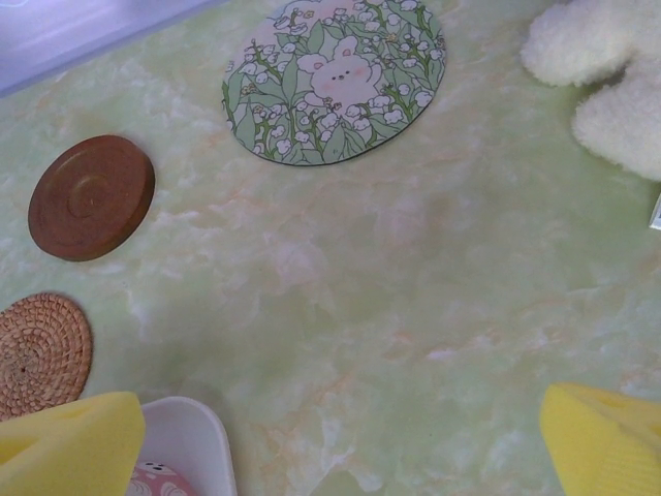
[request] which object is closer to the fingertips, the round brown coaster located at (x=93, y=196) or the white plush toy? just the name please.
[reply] white plush toy
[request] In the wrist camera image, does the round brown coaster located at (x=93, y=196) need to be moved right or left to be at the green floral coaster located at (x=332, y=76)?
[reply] right
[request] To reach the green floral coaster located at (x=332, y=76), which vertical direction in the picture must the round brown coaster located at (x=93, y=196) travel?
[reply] up
